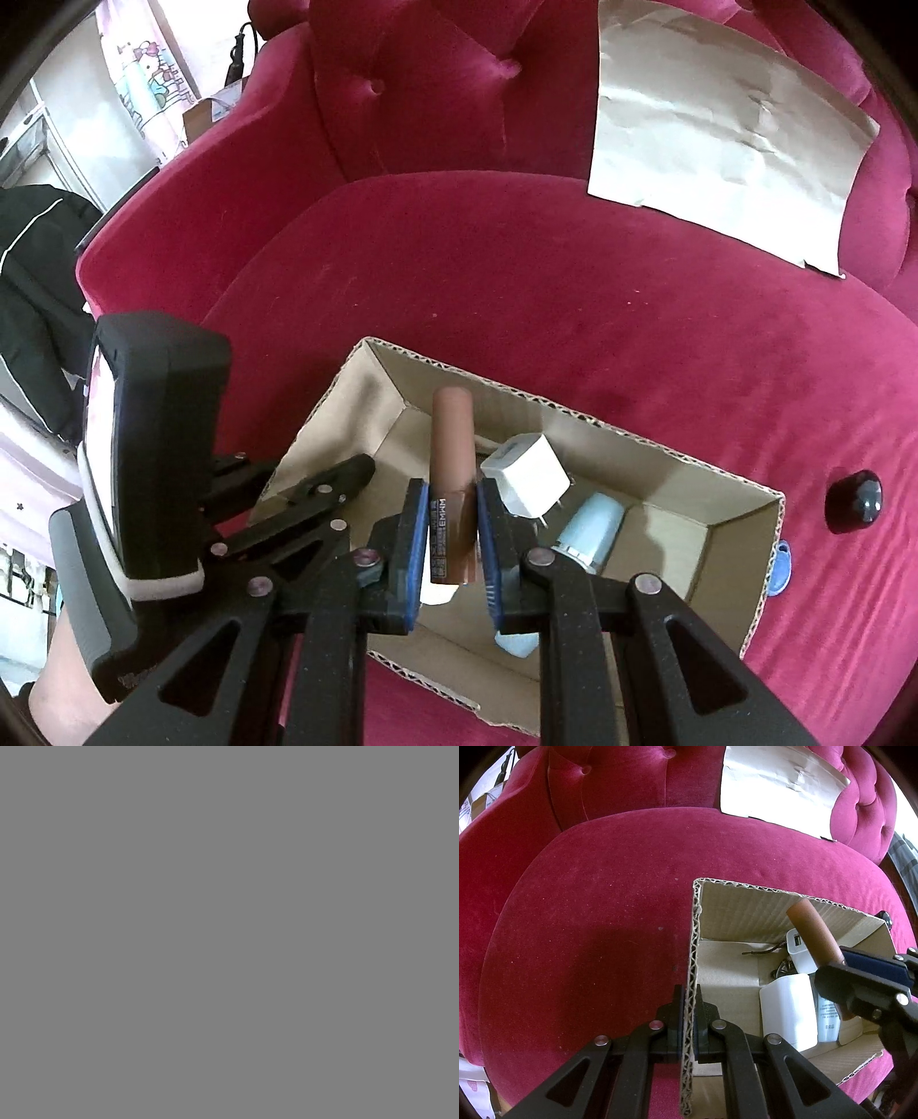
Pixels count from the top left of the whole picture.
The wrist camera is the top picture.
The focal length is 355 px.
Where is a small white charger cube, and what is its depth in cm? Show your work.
Position in the image: (530, 474)
Opposite edges: (504, 441), (551, 508)
Span in pixels = √((551 - 504)² + (508 - 441)²) = 82 px
Physical span ≈ 3.8 cm
Depth = focal length × physical span / span in pixels = 355 × 3.8 / 82 = 16.5 cm
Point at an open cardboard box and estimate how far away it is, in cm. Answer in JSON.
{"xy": [660, 459], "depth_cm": 12.0}
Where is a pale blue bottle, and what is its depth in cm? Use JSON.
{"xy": [591, 528], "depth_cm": 14.7}
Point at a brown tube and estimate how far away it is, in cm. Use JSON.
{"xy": [453, 459], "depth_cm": 12.2}
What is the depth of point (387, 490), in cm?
20.1
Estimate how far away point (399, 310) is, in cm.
26.8
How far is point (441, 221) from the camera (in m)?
0.316
